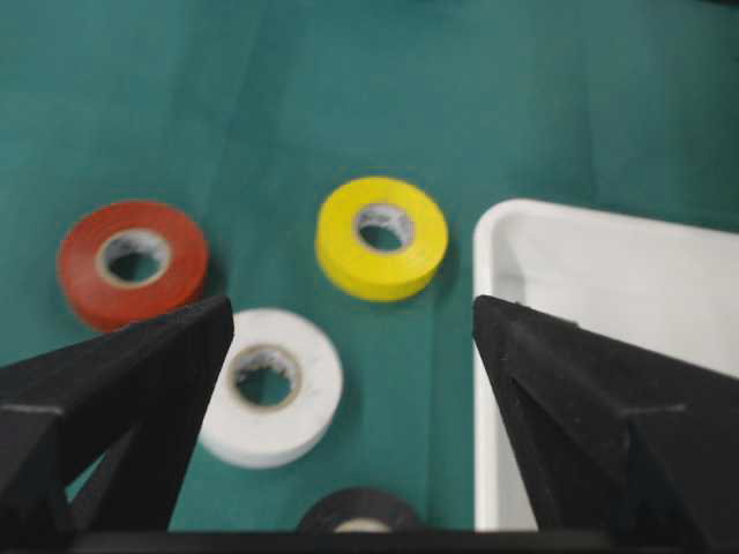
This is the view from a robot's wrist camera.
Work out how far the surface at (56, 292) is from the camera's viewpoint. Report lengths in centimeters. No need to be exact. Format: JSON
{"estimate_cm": 38}
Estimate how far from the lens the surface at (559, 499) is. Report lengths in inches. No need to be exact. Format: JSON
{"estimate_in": 5}
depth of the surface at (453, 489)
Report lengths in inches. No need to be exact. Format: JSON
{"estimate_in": 14}
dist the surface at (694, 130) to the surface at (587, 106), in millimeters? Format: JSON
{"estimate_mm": 80}
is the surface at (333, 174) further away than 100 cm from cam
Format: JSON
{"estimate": false}
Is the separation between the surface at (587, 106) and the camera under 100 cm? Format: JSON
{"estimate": true}
